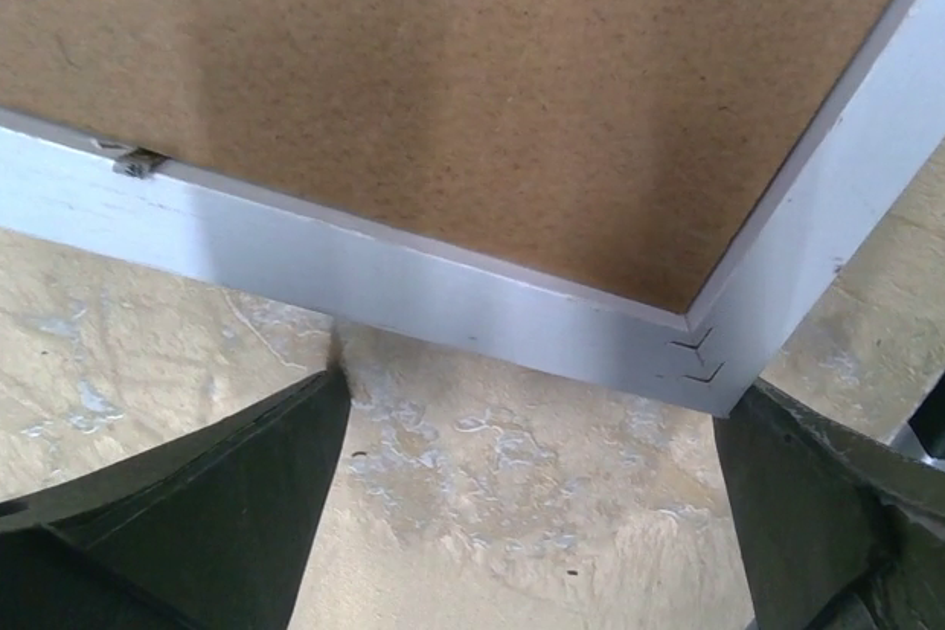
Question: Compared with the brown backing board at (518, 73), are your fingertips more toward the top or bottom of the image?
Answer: bottom

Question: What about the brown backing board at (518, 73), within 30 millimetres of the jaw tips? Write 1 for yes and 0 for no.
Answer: 0

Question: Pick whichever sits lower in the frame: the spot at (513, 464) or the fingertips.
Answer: the spot at (513, 464)

